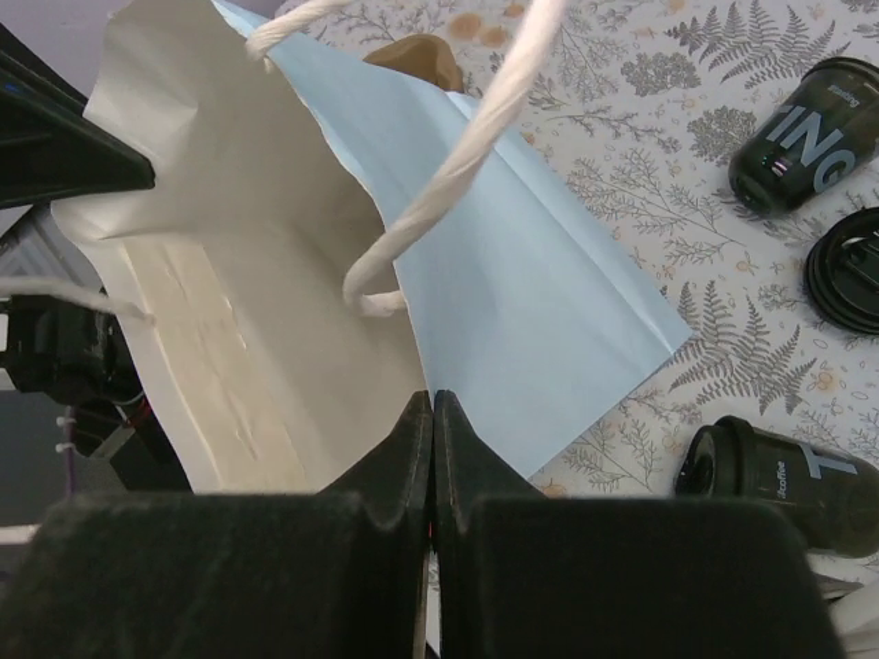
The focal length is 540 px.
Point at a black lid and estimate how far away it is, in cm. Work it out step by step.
Position in the image: (841, 273)
Edge pixels: (841, 221), (841, 326)
Span in pixels = 326 - 221 = 105 px
True span: about 7.6 cm
Depth = focal length * true span / span in pixels = 540 * 7.6 / 105 = 39.1 cm
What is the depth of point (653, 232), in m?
0.474
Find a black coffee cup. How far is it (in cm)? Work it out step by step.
Position in the image: (822, 133)
Edge pixels: (779, 107), (850, 171)
Span in pixels = sqrt((850 - 779)^2 + (171 - 107)^2) = 96 px
True span: about 7.1 cm
Depth = focal length * true span / span in pixels = 540 * 7.1 / 96 = 39.9 cm
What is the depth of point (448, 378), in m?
0.152
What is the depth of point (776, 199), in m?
0.411
